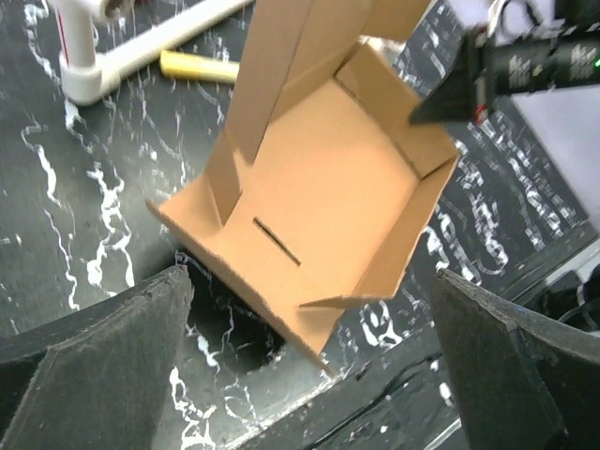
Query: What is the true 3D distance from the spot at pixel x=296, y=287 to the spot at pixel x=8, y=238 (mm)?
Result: 240 mm.
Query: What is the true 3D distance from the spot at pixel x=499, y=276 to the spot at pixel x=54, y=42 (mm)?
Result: 597 mm.
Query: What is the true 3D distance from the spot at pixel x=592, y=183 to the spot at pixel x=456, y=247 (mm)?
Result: 380 mm.
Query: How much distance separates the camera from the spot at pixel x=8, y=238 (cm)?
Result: 33.6 cm.
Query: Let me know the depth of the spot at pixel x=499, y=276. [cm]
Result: 54.5 cm.
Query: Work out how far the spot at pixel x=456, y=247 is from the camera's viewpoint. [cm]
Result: 53.2 cm.
